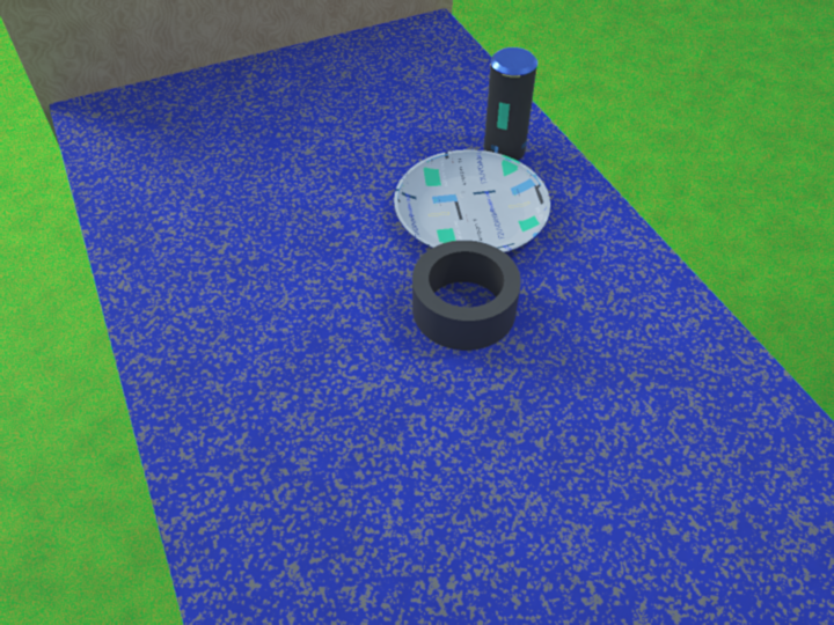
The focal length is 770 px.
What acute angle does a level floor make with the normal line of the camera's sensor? 50°
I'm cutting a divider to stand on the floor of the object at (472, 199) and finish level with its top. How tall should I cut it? 18 millimetres
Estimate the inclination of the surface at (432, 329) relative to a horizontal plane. 90°
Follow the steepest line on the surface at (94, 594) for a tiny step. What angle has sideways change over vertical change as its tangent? 90°
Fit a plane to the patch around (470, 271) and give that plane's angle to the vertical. 0°
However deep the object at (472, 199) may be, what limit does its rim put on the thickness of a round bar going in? 173 millimetres
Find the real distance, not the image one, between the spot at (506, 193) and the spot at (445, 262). 168 millimetres
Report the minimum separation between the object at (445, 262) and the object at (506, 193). 4 millimetres
